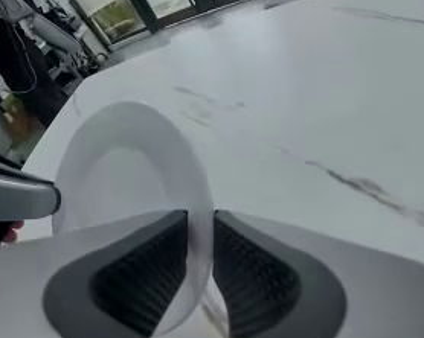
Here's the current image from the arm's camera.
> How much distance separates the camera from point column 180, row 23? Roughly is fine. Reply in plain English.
Estimated at 2.52 metres.
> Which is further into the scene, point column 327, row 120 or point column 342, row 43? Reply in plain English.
Point column 342, row 43 is farther.
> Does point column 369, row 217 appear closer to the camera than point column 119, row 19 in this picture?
Yes
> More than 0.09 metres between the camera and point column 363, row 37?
Yes
